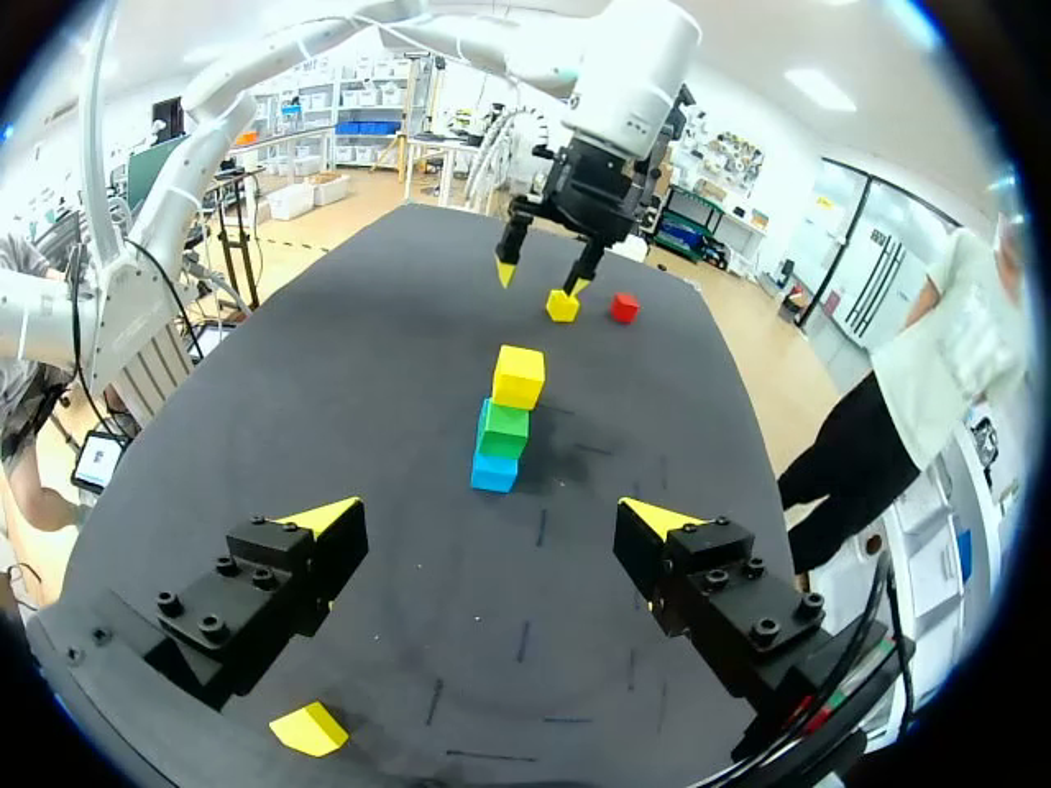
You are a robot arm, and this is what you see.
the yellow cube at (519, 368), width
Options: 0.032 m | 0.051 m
0.032 m
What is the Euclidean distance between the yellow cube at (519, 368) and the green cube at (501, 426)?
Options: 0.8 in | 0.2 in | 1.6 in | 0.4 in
1.6 in
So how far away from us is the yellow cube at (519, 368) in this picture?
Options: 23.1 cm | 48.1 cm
23.1 cm
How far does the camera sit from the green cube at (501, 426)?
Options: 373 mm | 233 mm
233 mm
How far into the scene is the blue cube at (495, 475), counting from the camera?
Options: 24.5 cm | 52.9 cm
24.5 cm
